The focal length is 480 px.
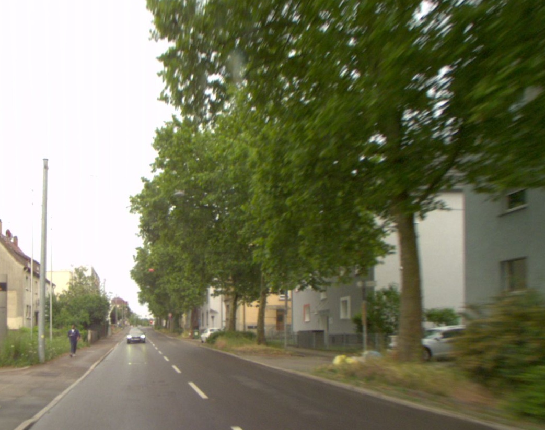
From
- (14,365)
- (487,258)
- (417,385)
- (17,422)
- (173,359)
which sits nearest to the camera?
(17,422)

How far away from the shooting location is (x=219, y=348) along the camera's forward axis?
29322 mm

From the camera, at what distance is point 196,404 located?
30.8 ft

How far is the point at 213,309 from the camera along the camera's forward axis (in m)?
76.1

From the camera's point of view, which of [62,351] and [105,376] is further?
[62,351]

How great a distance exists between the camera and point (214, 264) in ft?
104

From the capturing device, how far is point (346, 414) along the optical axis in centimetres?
895

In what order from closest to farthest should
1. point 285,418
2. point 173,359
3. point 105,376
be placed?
point 285,418, point 105,376, point 173,359

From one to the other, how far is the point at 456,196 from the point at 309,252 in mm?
20968

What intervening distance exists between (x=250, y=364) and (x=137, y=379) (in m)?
6.12

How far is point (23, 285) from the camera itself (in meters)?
40.6

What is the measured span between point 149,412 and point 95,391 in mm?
3624

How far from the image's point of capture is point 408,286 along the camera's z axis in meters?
12.9

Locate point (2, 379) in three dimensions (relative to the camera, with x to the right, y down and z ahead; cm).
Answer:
(-854, 499, 1308)

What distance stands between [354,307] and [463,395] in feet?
85.1

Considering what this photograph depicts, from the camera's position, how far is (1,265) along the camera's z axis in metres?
40.5

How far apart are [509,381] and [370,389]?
12.6 ft

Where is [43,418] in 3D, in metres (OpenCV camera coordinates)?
(-4.18, 3.65, 7.62)

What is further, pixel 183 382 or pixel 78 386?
pixel 183 382

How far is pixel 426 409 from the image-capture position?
8.99 meters

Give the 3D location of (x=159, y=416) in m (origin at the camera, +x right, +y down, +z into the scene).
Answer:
(-2.02, 3.63, 8.11)

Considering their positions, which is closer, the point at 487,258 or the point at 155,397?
the point at 155,397

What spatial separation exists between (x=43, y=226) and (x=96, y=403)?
12.0 meters
